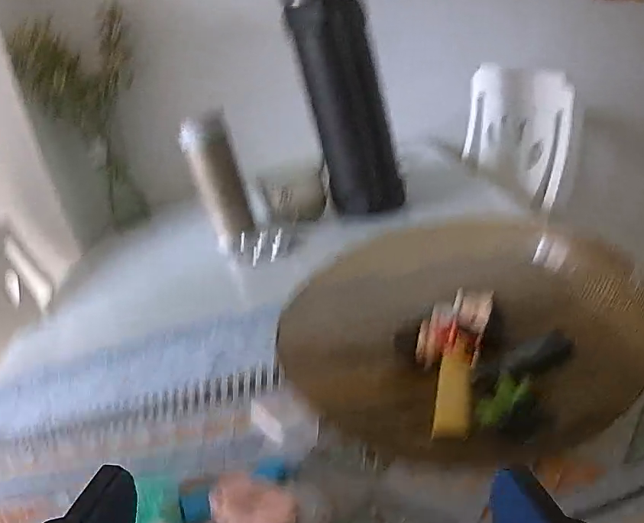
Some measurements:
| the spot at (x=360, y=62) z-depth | 56cm |
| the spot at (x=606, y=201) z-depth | 117cm |
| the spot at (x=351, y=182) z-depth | 65cm |
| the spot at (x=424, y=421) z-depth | 30cm |
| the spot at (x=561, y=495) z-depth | 22cm |
